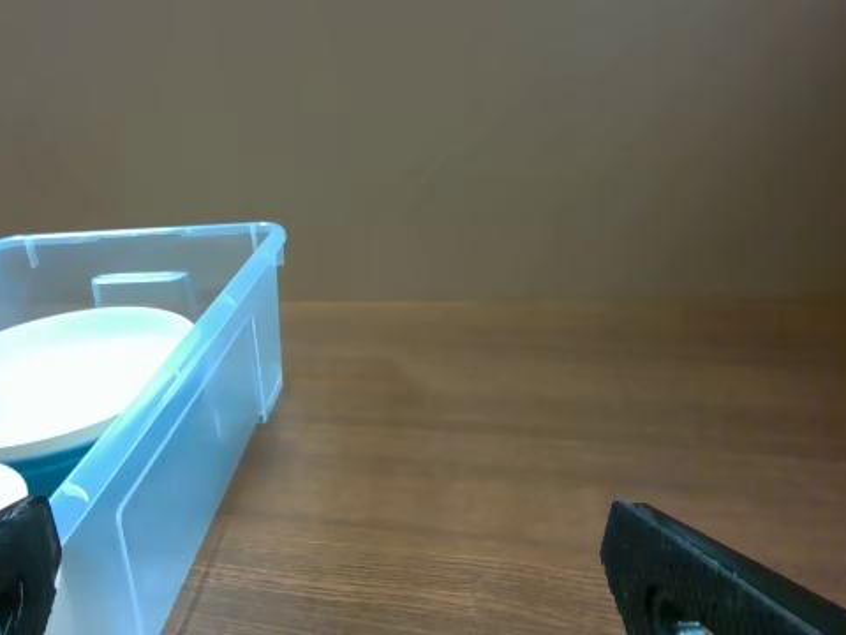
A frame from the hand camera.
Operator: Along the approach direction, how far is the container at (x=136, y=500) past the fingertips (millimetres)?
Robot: ~108 millimetres
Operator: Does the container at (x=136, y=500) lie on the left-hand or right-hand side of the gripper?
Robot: left
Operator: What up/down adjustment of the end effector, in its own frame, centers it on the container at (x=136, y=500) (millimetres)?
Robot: down: 94 millimetres
